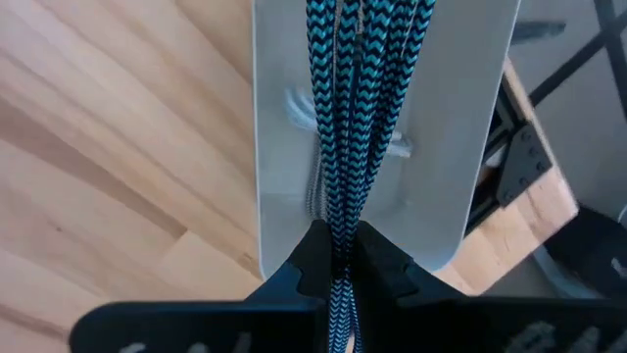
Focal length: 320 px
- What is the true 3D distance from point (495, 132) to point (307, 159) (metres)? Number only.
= 0.167
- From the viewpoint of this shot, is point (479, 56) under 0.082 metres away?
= nope
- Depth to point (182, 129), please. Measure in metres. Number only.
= 0.228
